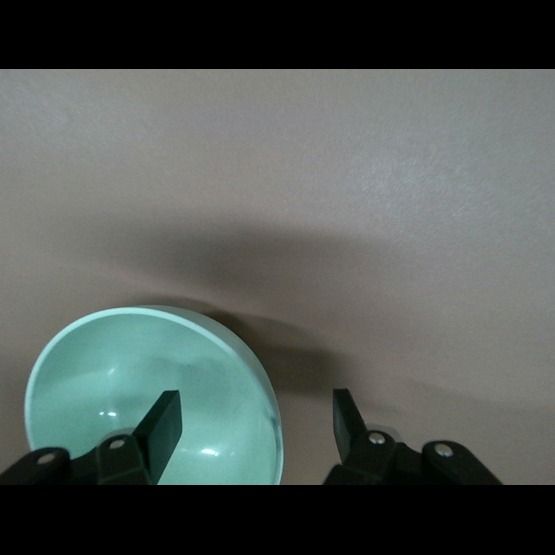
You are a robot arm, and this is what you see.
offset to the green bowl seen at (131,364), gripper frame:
left 80 mm, up 1 mm and forward 43 mm
